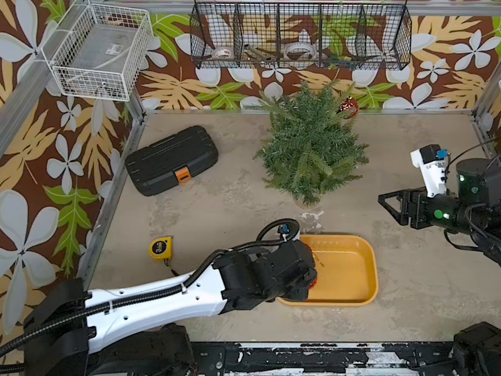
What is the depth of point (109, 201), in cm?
106.4
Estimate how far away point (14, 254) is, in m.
0.700
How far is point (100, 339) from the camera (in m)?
0.421
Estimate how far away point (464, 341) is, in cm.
67.0
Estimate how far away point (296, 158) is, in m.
0.770
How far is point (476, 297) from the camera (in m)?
0.847
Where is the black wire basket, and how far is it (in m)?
(237, 27), 0.981 m
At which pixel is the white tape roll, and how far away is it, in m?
(300, 50), 1.002 m
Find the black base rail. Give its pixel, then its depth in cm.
(231, 361), 75.5 cm
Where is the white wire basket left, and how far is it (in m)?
(96, 52), 0.872 m
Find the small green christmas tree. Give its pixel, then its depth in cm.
(309, 149), 77.3 cm
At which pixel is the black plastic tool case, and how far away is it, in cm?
(162, 164), 102.4 cm
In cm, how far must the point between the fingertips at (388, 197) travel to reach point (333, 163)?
15.3
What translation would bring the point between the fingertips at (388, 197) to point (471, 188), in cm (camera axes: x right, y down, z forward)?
7.8, -3.7, -18.0
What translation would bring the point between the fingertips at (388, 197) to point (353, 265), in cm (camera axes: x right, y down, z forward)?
-4.2, 19.4, 16.7
